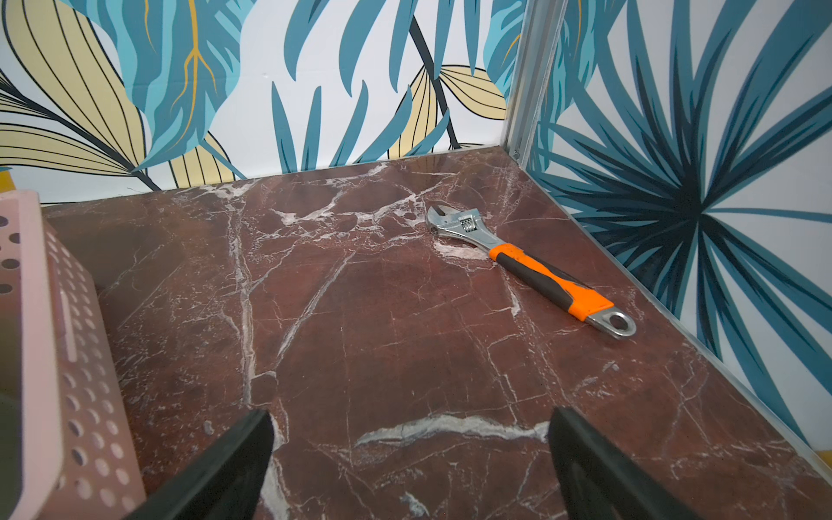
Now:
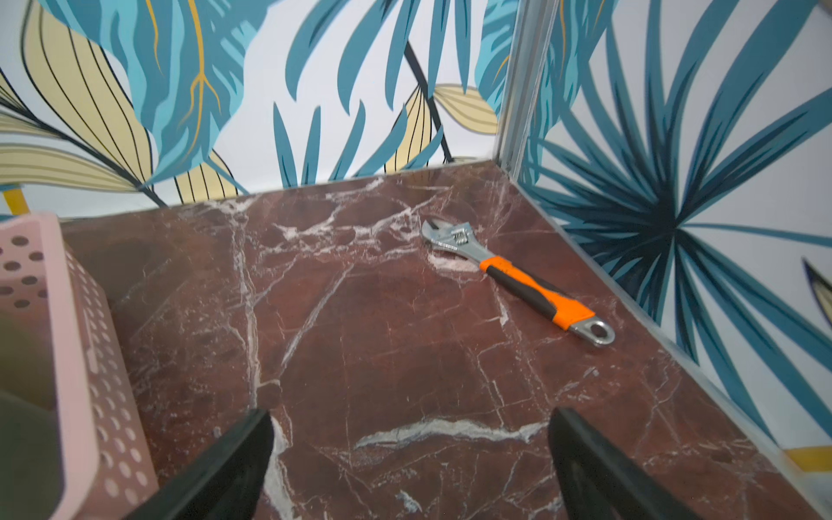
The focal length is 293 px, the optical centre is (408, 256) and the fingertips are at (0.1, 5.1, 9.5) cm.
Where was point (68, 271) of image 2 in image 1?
[46, 253]
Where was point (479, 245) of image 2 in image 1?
[488, 232]
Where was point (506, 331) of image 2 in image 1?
[518, 322]
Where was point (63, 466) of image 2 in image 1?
[22, 462]
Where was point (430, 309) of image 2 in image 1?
[436, 298]
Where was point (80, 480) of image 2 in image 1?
[42, 479]
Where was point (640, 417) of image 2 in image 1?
[666, 415]
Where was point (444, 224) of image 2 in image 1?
[451, 210]
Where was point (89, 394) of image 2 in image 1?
[61, 383]
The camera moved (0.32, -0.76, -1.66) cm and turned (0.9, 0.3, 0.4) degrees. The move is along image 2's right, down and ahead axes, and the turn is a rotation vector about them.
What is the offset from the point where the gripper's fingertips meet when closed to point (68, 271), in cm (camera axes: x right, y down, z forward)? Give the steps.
Match in image 1: (46, 253)
Lens distortion: small
Without the rotation = (46, 253) rotated by (-0.9, -0.3, -0.4) degrees = (42, 260)
Shift in x = 42 - 68 = -26 px
Pixels from centre = 42 - 408 = -366 px
Depth = (focal length · move right - pixels from centre · move ahead) / shift = (293 · 0.32 - (-366) · (-1.66)) / (-26) = (93.76 - 607.56) / (-26) = -513.8 / (-26) = 19.8 cm
Right of the camera = (x - centre x) · depth / focal length = (68 - 408) · 19.8 / 293 = -23.0 cm
Down from the camera = (y - centre y) · depth / focal length = (271 - 256) · 19.8 / 293 = 1.0 cm
From the fingertips = (right, down, depth) - fingertips = (-23.0, 1.0, 19.8) - (0.1, 5.1, 9.5) = (-23.1, -4.1, 10.3) cm
Would the fingertips close on that exact spot? no
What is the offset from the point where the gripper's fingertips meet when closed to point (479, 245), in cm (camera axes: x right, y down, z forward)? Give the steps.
Match in image 1: (488, 232)
Lens distortion: small
Without the rotation = (488, 232) rotated by (-0.9, -0.3, -0.4) degrees = (486, 236)
Shift in y = 236 - 245 = -9 px, too small to triangulate
Depth ≈ 31.4 cm
Right of the camera = (x - centre x) · depth / focal length = (479 - 408) · 31.4 / 293 = 7.6 cm
Down from the camera = (y - centre y) · depth / focal length = (245 - 256) · 31.4 / 293 = -1.2 cm
From the fingertips = (right, down, depth) - fingertips = (7.6, -1.2, 31.4) - (0.1, 5.1, 9.5) = (7.5, -6.3, 21.9) cm
Would the fingertips close on that exact spot? no
